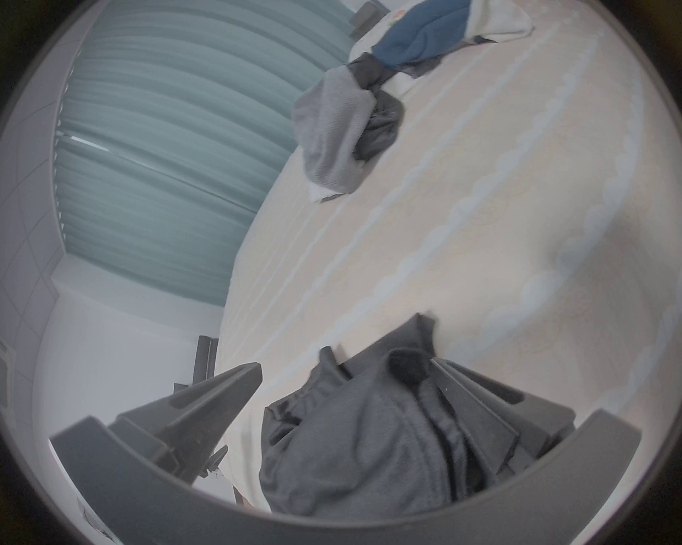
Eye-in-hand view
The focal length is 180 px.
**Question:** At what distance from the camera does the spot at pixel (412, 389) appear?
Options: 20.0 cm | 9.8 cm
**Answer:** 9.8 cm

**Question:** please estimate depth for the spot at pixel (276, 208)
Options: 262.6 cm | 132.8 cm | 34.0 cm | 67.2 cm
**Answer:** 67.2 cm

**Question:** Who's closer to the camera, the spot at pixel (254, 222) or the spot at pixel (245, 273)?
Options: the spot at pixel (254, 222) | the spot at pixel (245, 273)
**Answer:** the spot at pixel (245, 273)

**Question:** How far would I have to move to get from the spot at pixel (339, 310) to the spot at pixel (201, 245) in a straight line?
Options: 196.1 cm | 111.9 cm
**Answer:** 196.1 cm

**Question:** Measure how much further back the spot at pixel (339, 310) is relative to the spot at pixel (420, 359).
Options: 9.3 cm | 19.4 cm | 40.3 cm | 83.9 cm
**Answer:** 9.3 cm

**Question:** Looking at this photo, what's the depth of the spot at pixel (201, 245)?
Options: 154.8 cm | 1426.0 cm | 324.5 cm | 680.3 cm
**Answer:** 154.8 cm

